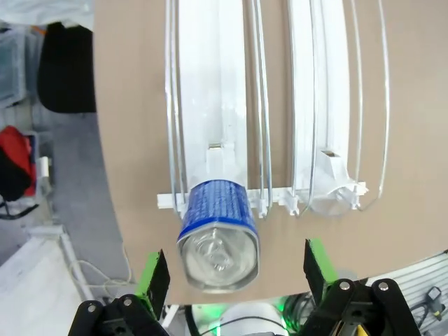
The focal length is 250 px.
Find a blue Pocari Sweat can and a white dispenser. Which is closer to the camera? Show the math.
Blue Pocari Sweat can: pixel (218, 234), depth: about 13.9 cm
White dispenser: pixel (210, 106), depth: about 24.7 cm
Comparison: 13.9 < 24.7
Answer: blue Pocari Sweat can
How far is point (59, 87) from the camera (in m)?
0.671
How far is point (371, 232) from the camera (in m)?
0.311
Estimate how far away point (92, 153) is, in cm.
114.4
